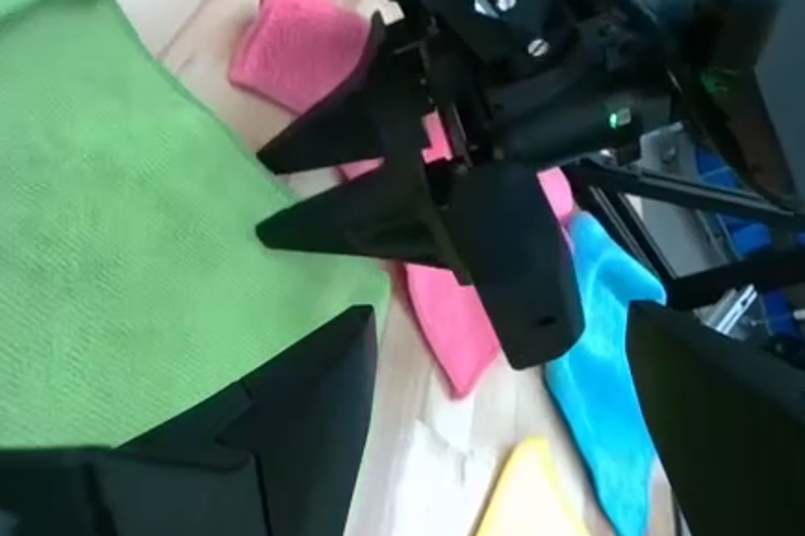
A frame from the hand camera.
* **fingertip-to-cloth near (588, 375) displacement:** 92 millimetres right, then 190 millimetres down, then 268 millimetres forward
* **forward gap from the jaw tips along the gripper's axis to the green microfiber towel near (69, 290):** 61 millimetres
* **the green microfiber towel near (69, 290) offset left or right of the gripper:** 120 millimetres left
